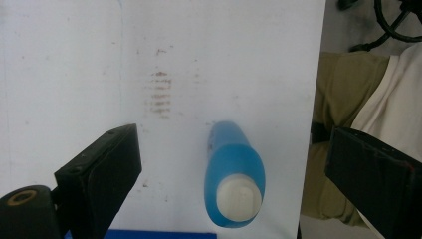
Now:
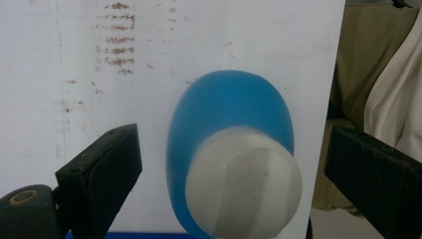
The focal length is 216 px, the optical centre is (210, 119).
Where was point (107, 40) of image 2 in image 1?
[152, 96]
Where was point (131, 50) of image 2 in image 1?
[168, 102]
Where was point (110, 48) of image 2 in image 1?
[154, 101]
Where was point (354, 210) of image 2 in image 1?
[346, 218]
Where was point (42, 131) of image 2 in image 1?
hidden
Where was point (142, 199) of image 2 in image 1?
[174, 207]
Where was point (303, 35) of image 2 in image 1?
[288, 90]
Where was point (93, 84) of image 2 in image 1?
[141, 126]
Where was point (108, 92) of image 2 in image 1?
[152, 131]
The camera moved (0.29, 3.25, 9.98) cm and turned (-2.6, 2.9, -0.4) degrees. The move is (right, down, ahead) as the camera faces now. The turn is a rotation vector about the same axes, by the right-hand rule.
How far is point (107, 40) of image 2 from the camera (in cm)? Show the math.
Same point in image 1: (152, 96)
Lens distortion: small
With the camera's turn undone = (152, 96) rotated by (2.6, -2.9, 0.4) degrees = (140, 85)
Parallax in y = 85 - 40 = 45 px
Pixels from centre = 85 - 119 = -34 px
Depth = (focal length * move down - pixels from centre * move ahead) / parallax = (216 * 3.25 - (-34) * 9.98) / 45 = (702 - (-339.32)) / 45 = 1041.32 / 45 = 23.1 cm
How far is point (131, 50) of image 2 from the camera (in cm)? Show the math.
Same point in image 1: (168, 102)
Lens distortion: small
With the camera's turn undone = (168, 102) rotated by (2.6, -2.9, 0.4) degrees = (156, 92)
Parallax in y = 92 - 50 = 42 px
Pixels from centre = 92 - 119 = -27 px
Depth = (focal length * move down - pixels from centre * move ahead) / parallax = (216 * 3.25 - (-27) * 9.98) / 42 = (702 - (-269.46)) / 42 = 971.46 / 42 = 23.1 cm
